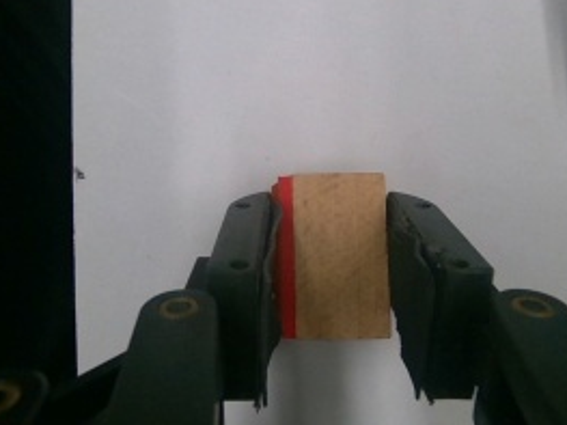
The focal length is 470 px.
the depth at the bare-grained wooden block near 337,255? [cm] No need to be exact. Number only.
8
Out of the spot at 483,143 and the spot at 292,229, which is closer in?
spot at 292,229
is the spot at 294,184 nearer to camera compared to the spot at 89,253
yes
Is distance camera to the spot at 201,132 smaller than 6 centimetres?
no
